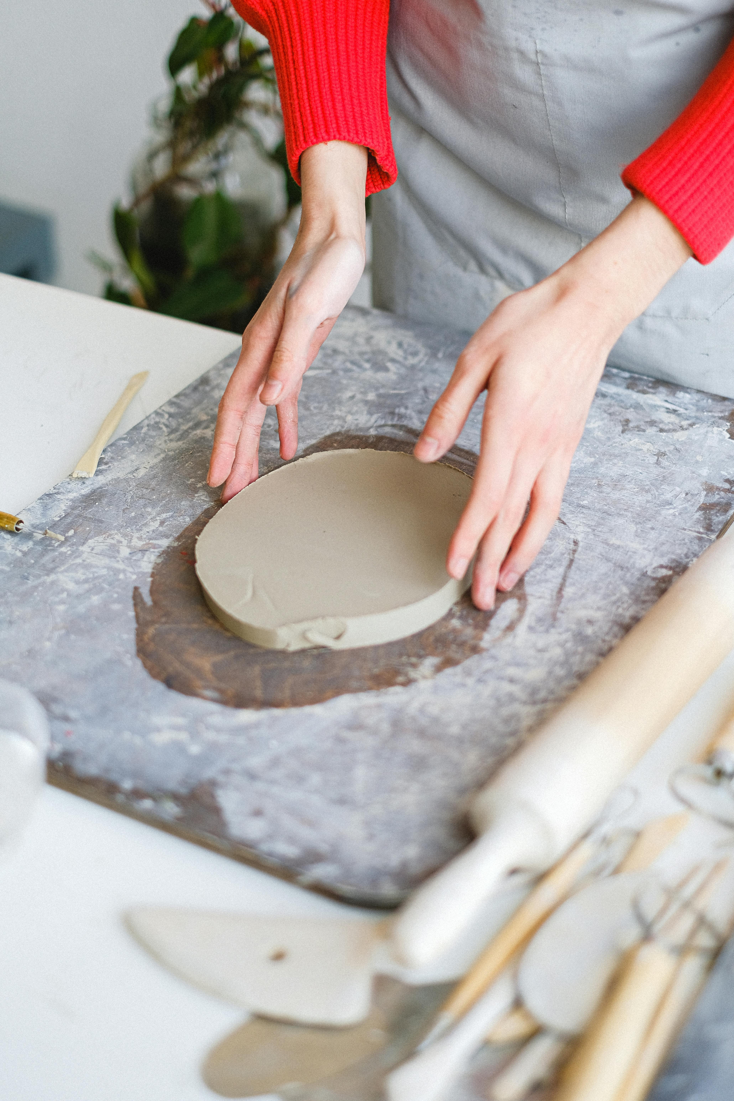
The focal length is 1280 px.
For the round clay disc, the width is 14 centimetres.
